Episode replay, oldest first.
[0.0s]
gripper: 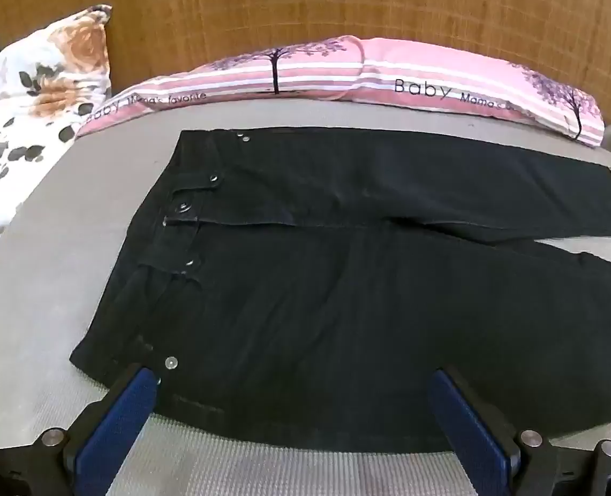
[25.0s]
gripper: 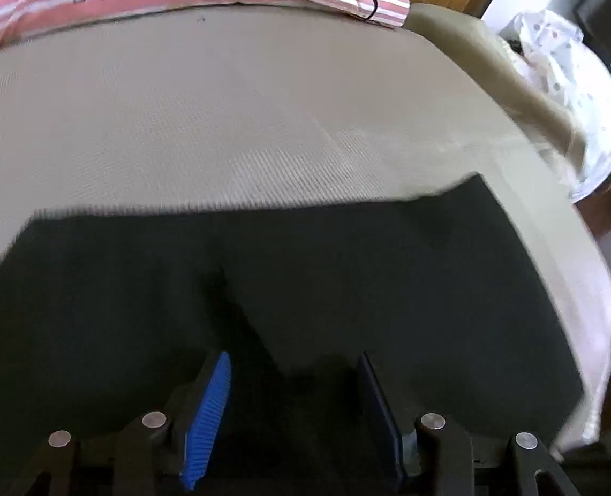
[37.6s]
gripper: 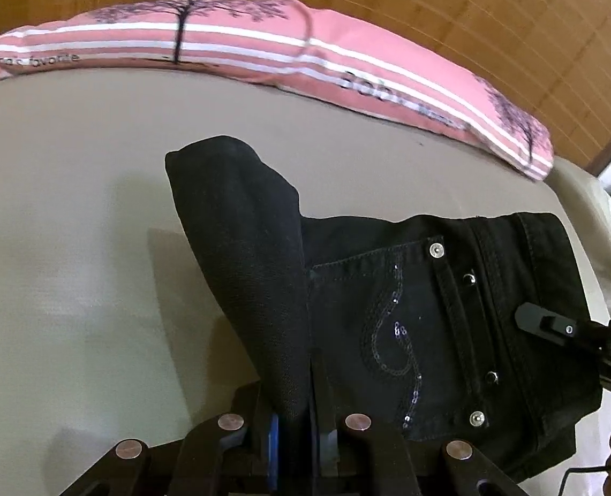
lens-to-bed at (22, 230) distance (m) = 0.176
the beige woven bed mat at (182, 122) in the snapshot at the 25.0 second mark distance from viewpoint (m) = 0.196
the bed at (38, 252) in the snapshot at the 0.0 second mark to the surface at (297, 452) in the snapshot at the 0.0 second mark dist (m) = 0.400
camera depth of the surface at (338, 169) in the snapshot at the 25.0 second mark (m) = 0.220
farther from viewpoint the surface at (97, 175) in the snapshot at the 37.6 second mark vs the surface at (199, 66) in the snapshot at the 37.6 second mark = surface at (199, 66) in the snapshot at the 37.6 second mark
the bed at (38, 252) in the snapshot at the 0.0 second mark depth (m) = 0.333
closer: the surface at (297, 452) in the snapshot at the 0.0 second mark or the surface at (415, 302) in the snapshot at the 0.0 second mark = surface at (297, 452) in the snapshot at the 0.0 second mark
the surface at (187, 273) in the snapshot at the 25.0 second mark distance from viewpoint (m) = 0.135
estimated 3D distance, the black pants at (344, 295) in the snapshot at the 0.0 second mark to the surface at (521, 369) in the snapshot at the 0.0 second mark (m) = 0.167
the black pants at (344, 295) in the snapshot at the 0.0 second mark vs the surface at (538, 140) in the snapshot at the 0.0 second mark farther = surface at (538, 140) in the snapshot at the 0.0 second mark
